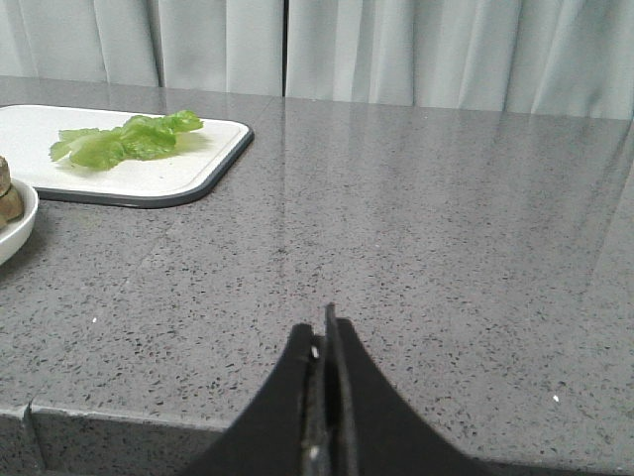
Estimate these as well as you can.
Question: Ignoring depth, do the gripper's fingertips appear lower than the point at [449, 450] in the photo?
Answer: no

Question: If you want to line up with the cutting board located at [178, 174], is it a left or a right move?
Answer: left

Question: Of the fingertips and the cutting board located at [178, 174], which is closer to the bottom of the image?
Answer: the fingertips

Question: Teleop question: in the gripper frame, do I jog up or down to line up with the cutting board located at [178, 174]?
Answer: down

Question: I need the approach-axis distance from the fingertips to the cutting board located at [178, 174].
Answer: 31.3 centimeters

